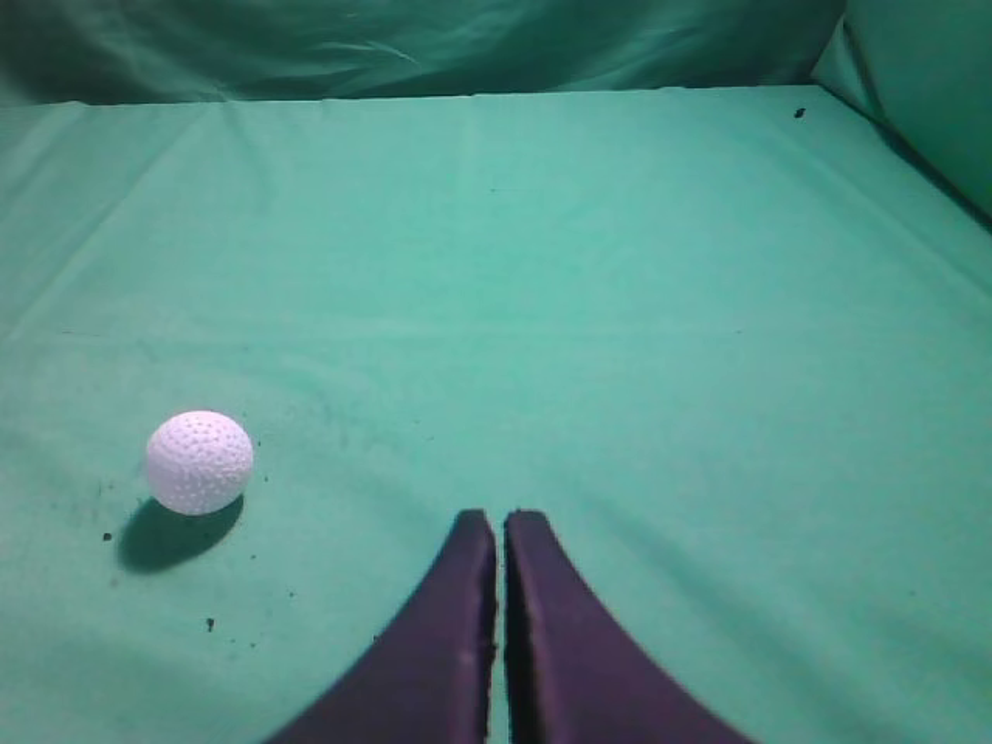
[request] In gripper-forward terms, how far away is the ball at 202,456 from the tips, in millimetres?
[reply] Roughly 129mm.
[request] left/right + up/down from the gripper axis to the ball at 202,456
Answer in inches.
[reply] Left 3.9in, then down 2.8in.
